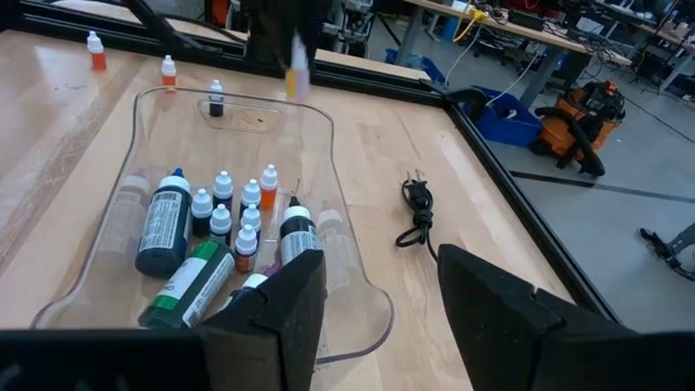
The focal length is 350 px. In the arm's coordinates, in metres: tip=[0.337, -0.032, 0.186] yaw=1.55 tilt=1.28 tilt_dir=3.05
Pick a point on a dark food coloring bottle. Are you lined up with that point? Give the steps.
Dark food coloring bottle: pixel (160, 256)
Going straight down, the gripper lands: below the image
Gap right in the image ~ -0.122 m
Gap up in the image ~ 0.106 m
Image right, in the arm's axes = (cos(yaw), sin(yaw)) = (cos(1.55), sin(1.55)) = (0.021, 1.000)
Image up, in the arm's axes = (-sin(yaw), cos(yaw)) = (-1.000, 0.021)
Move = gap right * image right + gap up * image up = -0.122 * (0.021, 1.000) + 0.106 * (-1.000, 0.021) = (-0.109, -0.120) m
New position = tip + move = (0.337, -0.032) + (-0.109, -0.120) = (0.228, -0.152) m
Length of the move = sqrt((-0.109)**2 + (-0.120)**2) = 0.162 m
Lined up (within 0.02 m)? 0.162 >= 0.02, so no
